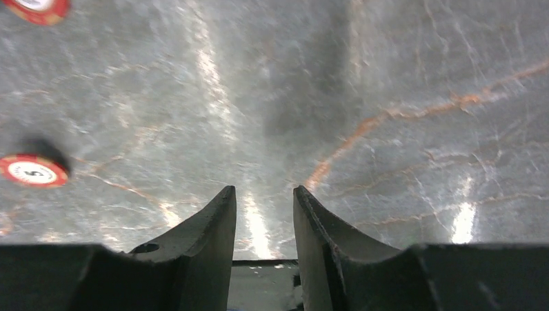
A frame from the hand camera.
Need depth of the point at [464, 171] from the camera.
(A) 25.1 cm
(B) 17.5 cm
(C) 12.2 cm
(B) 17.5 cm
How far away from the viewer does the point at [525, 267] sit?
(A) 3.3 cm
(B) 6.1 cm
(A) 3.3 cm
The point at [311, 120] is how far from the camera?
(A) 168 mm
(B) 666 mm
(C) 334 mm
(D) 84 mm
(A) 168 mm
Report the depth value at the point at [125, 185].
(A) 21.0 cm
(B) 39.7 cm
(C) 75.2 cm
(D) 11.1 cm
(A) 21.0 cm
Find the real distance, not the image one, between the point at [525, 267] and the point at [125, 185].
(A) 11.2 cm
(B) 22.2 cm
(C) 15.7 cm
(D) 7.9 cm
(B) 22.2 cm
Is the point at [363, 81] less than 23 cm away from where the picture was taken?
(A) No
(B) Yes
(B) Yes
